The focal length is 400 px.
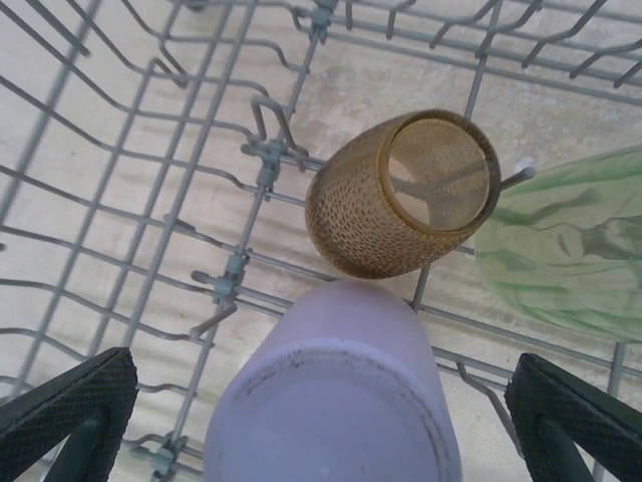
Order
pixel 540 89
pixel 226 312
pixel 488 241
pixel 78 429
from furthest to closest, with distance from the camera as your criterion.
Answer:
pixel 540 89, pixel 226 312, pixel 488 241, pixel 78 429

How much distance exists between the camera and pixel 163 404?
0.849ft

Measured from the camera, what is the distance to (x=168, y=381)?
0.26 metres

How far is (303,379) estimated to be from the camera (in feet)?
0.30

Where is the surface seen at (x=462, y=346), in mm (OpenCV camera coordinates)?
(92, 69, 250)

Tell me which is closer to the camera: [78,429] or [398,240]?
[78,429]

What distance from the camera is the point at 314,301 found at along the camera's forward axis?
0.510ft

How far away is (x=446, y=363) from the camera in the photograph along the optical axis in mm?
250

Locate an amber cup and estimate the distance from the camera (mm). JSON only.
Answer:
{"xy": [401, 196], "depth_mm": 141}

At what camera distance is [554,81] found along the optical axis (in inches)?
10.97

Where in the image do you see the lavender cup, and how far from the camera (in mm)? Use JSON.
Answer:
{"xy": [337, 402], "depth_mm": 89}

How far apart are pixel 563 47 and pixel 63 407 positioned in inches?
13.98

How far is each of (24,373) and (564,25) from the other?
437mm

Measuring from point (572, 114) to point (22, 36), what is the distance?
440 mm

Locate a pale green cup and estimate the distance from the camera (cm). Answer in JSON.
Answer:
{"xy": [567, 246], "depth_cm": 13.9}

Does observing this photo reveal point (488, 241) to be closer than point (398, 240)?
No

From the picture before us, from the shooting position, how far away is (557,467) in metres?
0.08

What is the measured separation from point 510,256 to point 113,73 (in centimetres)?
31.9

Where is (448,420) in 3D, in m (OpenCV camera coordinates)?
(0.030, 0.042, 0.091)

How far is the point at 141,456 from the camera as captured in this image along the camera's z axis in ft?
0.70
